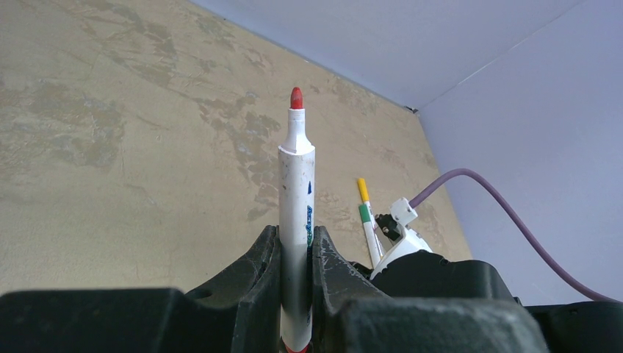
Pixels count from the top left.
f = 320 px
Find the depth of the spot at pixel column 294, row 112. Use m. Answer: It's about 0.101m away.
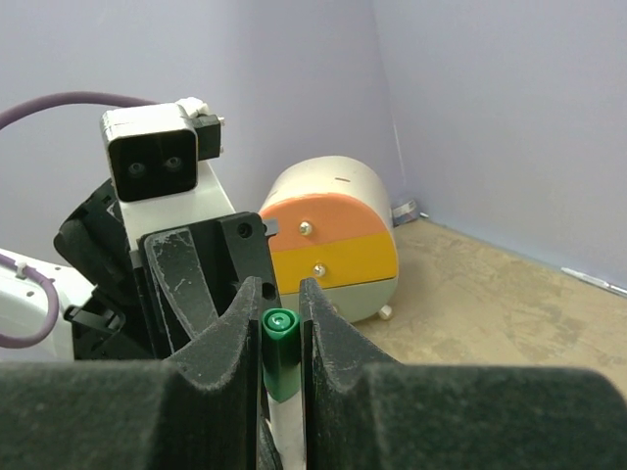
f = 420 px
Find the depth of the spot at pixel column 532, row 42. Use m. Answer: It's about 0.603m away.
